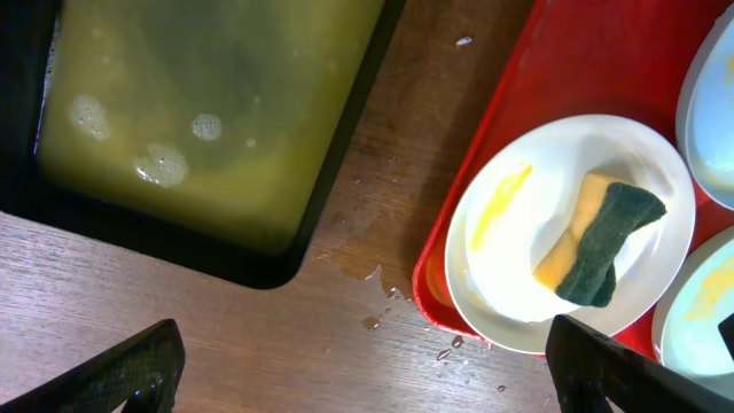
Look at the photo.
Scanning sideways across the image, starting from which edge, right or left, would the plate at [604, 143] turn up later?
Answer:
Left
After turning this image 90 degrees to the left, is the plate at [604, 143] in the bottom or top half?
Answer:
Top
To centre the sponge at [617, 207] in a zoomed-in view, which direction should the image itself be dragged, right or left?
Answer:
Left
